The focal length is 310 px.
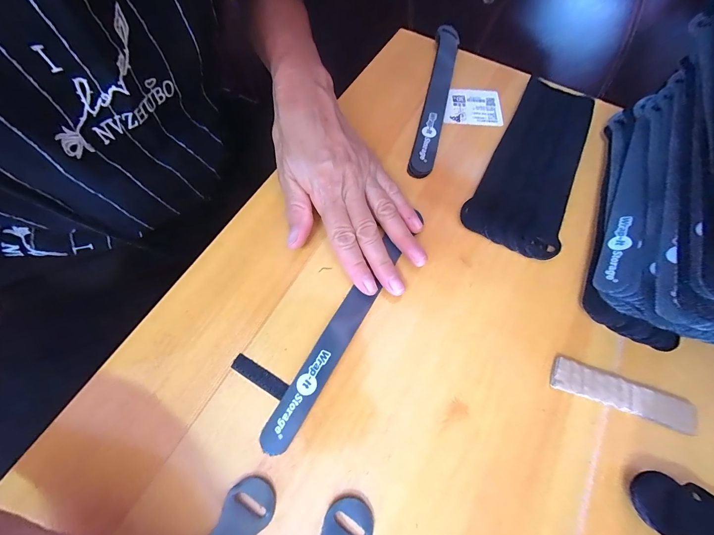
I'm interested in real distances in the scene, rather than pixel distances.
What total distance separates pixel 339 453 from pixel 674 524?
188 millimetres

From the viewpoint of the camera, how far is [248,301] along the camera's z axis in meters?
0.227

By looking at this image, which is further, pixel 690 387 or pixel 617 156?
pixel 617 156

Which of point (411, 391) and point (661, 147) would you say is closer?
point (411, 391)

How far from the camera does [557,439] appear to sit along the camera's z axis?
193 mm

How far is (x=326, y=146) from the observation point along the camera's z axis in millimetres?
230

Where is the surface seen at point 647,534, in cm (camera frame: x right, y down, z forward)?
(16.2, 14.9, 17.4)

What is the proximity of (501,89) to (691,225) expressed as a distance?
224 millimetres

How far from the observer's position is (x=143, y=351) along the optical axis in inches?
8.28

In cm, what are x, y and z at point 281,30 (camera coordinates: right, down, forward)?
(-6.4, -20.1, 26.4)

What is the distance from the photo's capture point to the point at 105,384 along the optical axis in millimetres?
202

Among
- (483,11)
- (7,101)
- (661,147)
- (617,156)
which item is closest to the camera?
(7,101)

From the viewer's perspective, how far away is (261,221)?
25.8cm

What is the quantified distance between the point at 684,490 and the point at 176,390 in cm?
30.3

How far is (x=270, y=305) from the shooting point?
227 millimetres

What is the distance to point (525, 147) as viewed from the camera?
273mm

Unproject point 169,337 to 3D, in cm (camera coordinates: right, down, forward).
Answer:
(-12.9, 4.8, 21.4)

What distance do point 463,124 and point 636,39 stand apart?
0.884 ft

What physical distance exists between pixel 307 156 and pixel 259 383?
16.2 centimetres

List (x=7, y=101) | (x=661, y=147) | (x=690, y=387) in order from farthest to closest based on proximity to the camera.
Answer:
(x=661, y=147)
(x=690, y=387)
(x=7, y=101)

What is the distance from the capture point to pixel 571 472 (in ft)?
0.616

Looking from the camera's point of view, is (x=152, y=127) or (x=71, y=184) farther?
(x=152, y=127)

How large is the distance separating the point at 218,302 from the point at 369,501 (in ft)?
0.524
